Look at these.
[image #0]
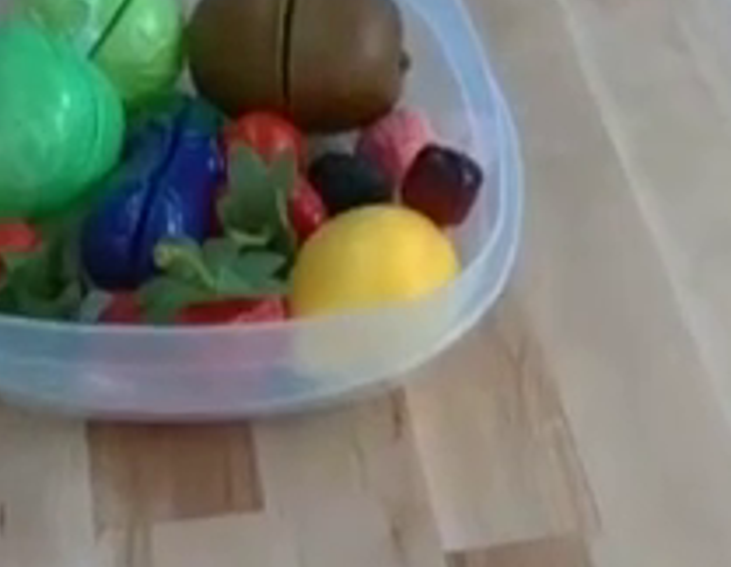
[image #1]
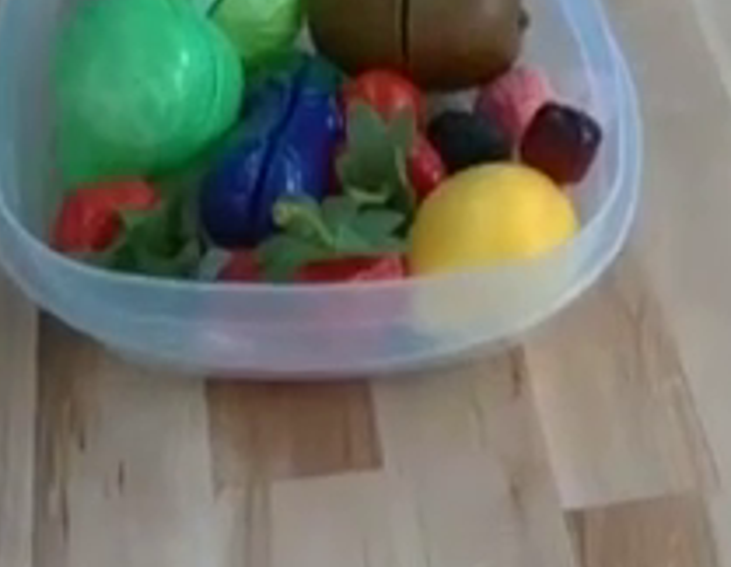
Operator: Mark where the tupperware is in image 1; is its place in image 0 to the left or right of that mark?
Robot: Left
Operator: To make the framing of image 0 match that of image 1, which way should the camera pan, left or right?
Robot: Left
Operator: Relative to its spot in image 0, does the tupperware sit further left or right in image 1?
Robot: Right
